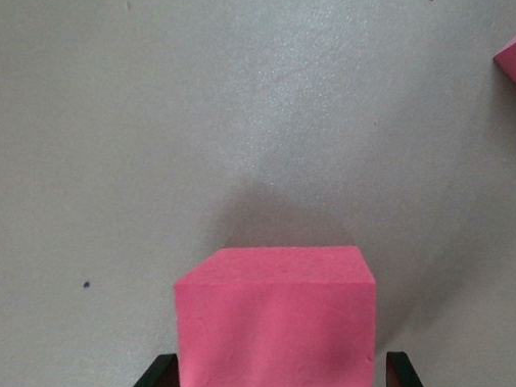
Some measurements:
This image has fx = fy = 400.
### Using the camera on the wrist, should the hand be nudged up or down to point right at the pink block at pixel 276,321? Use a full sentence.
Going by the hand-eye camera, the hand must shift toward the pink block at pixel 276,321 up.

